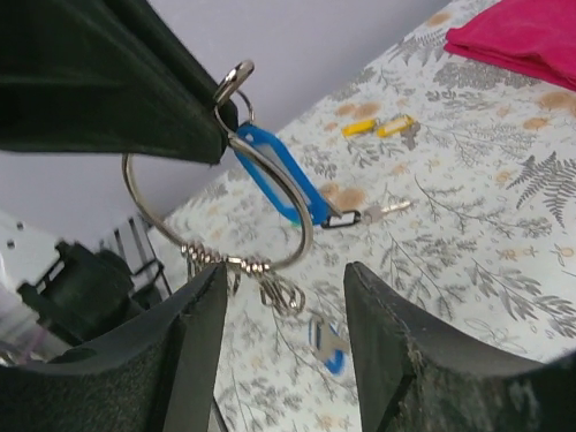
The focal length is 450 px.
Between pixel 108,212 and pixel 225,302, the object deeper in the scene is pixel 108,212.
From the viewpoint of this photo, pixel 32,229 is 401 millimeters away.
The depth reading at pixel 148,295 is 551 millimeters.
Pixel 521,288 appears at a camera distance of 346 millimeters.
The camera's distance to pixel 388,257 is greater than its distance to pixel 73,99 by 289 millimeters.
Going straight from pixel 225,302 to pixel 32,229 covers 330 millimeters.
